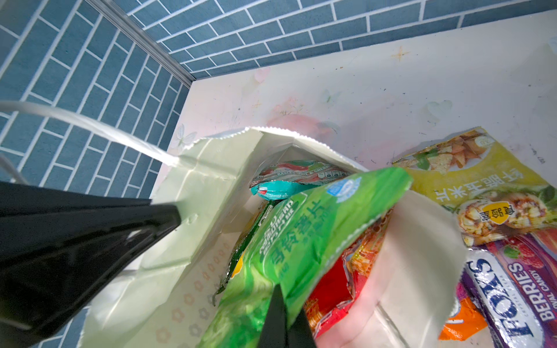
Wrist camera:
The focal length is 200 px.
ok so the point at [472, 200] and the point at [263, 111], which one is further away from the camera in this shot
the point at [263, 111]
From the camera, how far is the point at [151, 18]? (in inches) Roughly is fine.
21 inches
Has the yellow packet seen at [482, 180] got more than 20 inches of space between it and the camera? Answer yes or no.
no
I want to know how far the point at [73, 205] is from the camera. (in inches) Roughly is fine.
4 inches
